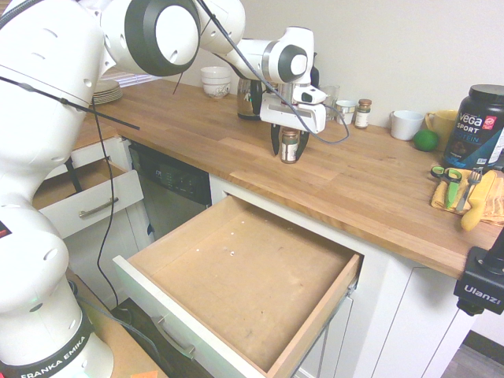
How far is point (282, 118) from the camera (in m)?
0.88
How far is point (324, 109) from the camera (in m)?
0.82
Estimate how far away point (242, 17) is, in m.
0.53
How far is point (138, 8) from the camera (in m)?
0.36
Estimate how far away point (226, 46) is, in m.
0.55
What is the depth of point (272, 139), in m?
0.93
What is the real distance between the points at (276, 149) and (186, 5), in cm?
59.0
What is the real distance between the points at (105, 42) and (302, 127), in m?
0.55
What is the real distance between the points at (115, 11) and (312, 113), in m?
0.55
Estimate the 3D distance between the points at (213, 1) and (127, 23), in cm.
16.7
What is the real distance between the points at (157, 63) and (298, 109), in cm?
51.9
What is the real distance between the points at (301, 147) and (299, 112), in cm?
10.1
